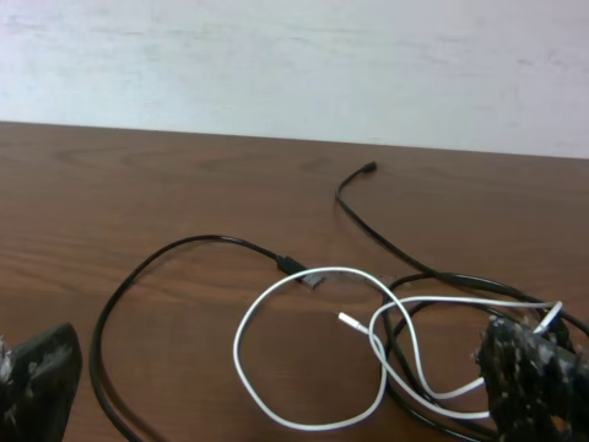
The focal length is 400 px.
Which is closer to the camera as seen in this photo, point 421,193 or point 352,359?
point 352,359

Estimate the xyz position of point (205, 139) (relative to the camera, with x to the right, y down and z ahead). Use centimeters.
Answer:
(-13.6, -12.4, 59.8)

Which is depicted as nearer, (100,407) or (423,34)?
(100,407)

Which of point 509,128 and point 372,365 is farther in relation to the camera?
point 509,128

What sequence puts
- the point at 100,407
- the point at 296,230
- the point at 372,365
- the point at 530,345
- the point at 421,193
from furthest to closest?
1. the point at 421,193
2. the point at 296,230
3. the point at 372,365
4. the point at 100,407
5. the point at 530,345

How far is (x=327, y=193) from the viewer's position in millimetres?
484

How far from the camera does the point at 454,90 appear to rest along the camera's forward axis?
560 millimetres

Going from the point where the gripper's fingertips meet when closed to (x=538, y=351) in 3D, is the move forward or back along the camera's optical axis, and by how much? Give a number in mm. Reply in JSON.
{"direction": "back", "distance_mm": 18}

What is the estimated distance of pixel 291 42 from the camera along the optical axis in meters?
0.533

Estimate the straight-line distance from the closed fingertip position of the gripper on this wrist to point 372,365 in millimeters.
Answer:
211

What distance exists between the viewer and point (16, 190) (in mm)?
447

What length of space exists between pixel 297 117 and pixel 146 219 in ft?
0.923

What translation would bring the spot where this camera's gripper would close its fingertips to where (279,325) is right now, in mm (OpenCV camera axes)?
(-7, 47, 215)

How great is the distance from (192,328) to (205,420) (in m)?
0.075

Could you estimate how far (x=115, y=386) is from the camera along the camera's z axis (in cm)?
25.6

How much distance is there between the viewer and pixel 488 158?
0.589 m

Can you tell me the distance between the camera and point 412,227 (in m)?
0.434

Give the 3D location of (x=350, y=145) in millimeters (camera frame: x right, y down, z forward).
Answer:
(83, -113, 602)

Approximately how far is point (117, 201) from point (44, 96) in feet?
0.944

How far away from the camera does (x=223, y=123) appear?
599 millimetres

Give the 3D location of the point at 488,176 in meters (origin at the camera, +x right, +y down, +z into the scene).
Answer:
(0.259, -0.060, 0.544)

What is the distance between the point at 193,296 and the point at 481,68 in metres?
0.480

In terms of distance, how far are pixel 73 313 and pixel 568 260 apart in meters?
0.453

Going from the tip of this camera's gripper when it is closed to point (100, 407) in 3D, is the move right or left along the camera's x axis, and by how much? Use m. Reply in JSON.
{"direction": "left", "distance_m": 0.117}

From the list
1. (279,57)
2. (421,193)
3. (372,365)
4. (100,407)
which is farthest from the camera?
(279,57)

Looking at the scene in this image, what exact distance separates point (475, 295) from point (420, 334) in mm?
76

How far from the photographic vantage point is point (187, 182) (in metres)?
0.484
